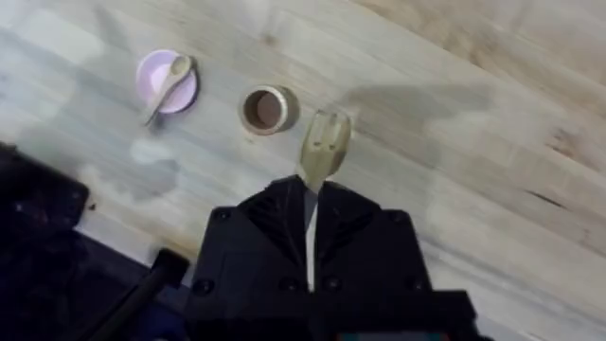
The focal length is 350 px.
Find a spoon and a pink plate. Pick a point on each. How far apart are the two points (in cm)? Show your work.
Spoon: at (180, 69), depth ≈ 43.6 cm
Pink plate: at (152, 70), depth ≈ 44.8 cm
Difference in the image plane ≈ 4.0 cm
Depth difference = 44.8 - 43.6 = 1.2 cm
Straight-line distance = sqrt(difference in the image plane^2 + depth difference^2) = sqrt(4.0^2 + 1.2^2) = 4.2 cm
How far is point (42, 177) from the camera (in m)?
0.48
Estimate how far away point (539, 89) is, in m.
0.42
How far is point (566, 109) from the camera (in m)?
0.42
